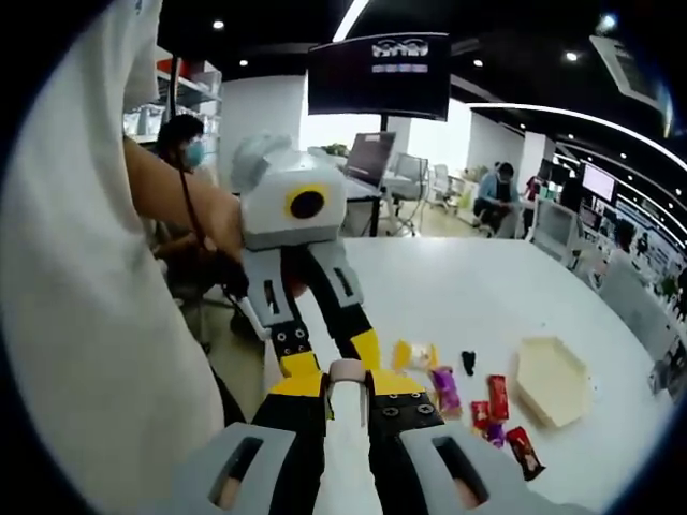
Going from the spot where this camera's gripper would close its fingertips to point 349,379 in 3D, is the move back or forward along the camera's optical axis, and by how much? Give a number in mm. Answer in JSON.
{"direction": "back", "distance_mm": 22}

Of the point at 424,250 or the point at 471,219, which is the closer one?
the point at 424,250

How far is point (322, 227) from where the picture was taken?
0.549 ft

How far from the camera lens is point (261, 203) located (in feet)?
0.439

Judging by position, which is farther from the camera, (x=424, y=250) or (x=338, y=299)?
(x=424, y=250)

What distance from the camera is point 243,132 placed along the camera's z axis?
3.446 meters

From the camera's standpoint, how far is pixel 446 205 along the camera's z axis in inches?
156.14

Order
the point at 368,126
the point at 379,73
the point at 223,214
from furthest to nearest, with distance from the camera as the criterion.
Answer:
the point at 368,126, the point at 379,73, the point at 223,214

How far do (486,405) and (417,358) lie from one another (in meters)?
0.135

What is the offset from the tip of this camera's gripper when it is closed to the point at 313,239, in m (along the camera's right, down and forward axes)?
(-0.037, -0.076, 0.048)

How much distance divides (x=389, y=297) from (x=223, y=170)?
447.4 centimetres

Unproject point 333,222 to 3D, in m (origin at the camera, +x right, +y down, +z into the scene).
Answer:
(-0.011, -0.032, 0.167)

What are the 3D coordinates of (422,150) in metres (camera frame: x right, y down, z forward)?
(1.516, -2.343, 4.018)

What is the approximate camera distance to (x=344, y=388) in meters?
0.104

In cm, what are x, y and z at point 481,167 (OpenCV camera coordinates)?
(245.8, -180.8, 337.8)

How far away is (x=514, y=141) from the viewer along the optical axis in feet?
13.035

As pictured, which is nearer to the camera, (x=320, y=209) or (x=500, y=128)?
(x=320, y=209)

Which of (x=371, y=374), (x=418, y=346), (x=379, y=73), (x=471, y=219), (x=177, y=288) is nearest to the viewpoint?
(x=371, y=374)

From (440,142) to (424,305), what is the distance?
4.764 meters

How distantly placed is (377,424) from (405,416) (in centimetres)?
1.0

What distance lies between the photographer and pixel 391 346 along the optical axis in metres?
0.351

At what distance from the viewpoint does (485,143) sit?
401.9cm

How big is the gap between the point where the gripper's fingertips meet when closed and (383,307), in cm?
31.5

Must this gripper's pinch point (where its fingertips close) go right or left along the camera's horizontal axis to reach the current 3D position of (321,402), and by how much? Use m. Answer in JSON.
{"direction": "left", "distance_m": 0.022}

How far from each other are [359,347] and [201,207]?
0.212 metres

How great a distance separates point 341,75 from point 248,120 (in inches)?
151.92

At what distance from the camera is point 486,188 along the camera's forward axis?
2.118m
